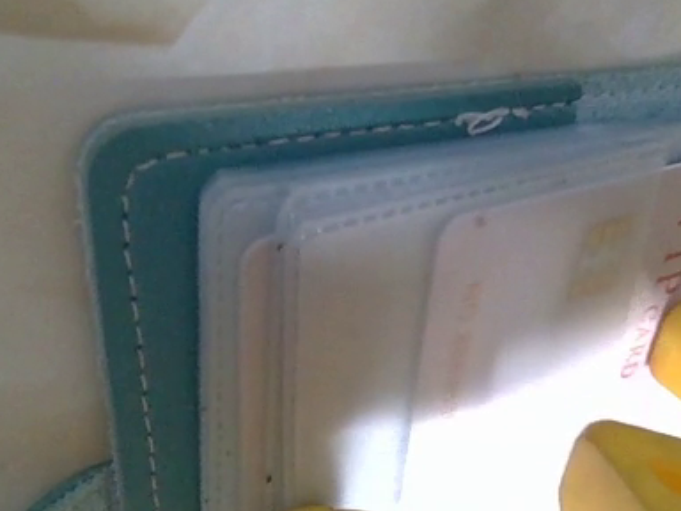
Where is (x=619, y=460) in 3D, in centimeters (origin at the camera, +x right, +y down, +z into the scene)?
(3.1, 2.3, 7.6)

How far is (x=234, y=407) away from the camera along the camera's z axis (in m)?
0.075

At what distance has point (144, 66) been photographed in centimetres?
6.1

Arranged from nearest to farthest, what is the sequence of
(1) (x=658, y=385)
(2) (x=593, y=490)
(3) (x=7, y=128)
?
(3) (x=7, y=128) < (2) (x=593, y=490) < (1) (x=658, y=385)

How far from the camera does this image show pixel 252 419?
0.077 m

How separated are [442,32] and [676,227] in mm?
48

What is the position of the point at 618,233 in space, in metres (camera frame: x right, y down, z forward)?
(0.036, -0.003, 0.092)

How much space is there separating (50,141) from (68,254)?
0.011 metres

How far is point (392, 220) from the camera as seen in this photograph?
0.241ft

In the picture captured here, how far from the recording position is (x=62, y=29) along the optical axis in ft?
0.185

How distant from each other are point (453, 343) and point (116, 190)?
44mm

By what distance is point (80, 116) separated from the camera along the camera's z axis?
60 mm

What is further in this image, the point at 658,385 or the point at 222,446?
the point at 658,385

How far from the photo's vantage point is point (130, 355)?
0.071m

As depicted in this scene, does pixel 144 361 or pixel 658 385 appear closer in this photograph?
pixel 144 361

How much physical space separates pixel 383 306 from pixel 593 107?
3.7 centimetres

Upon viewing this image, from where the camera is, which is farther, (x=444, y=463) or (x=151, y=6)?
(x=444, y=463)

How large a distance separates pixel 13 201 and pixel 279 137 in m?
0.025

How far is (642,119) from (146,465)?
0.075 metres

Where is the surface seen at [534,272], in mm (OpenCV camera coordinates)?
(24, 2, 87)

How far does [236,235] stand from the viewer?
0.220 ft

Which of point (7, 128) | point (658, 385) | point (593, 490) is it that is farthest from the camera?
point (658, 385)

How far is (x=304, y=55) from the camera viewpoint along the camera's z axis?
68 millimetres
